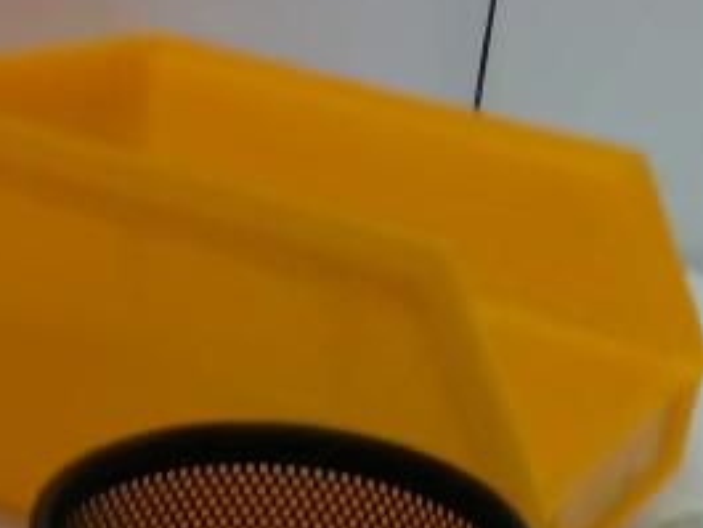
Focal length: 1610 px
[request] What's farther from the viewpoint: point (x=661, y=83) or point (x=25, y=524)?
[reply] Point (x=661, y=83)
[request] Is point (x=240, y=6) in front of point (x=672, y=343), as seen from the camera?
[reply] No
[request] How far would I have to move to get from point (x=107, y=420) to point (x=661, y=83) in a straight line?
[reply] ~443 mm
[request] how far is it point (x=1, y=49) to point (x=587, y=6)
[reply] ~386 mm
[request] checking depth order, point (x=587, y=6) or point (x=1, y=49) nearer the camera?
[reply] Point (x=1, y=49)
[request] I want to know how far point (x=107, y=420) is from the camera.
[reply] ~448 mm
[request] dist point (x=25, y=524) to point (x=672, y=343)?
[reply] ~201 mm
